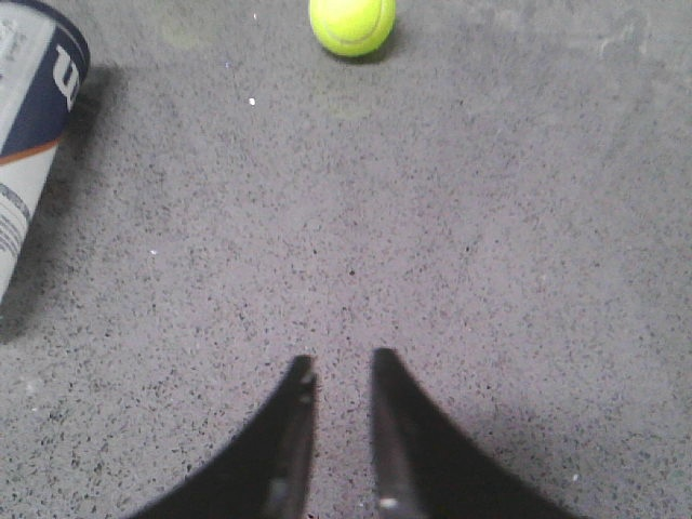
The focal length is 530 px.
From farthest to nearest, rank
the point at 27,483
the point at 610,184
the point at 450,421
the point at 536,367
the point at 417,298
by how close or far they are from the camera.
the point at 610,184 > the point at 417,298 > the point at 536,367 > the point at 27,483 > the point at 450,421

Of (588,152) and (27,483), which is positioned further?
(588,152)

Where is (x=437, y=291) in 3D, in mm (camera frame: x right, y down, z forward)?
(56, 26, 313)

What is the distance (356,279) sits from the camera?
315mm

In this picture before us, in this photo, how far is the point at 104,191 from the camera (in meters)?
0.345

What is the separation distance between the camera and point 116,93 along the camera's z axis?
1.309 feet

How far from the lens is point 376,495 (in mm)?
249

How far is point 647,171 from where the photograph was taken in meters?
0.375

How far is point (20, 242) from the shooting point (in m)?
0.289

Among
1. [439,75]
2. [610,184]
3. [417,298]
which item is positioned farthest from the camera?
[439,75]

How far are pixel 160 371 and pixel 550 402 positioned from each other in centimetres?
20.3

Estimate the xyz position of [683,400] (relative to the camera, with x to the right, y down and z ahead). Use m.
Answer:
(0.179, 0.080, 0.281)

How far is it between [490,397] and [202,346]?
154 millimetres

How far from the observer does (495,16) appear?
47.5cm

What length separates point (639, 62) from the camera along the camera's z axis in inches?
17.58

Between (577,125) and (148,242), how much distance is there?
0.315m

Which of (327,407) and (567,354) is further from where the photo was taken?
(567,354)

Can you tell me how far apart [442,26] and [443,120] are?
0.119m

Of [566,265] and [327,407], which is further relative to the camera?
[566,265]

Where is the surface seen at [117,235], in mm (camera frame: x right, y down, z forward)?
(-137, -7, 326)

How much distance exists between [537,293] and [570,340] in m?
0.032

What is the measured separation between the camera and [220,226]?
33.3 centimetres

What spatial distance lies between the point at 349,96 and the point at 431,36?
107 millimetres
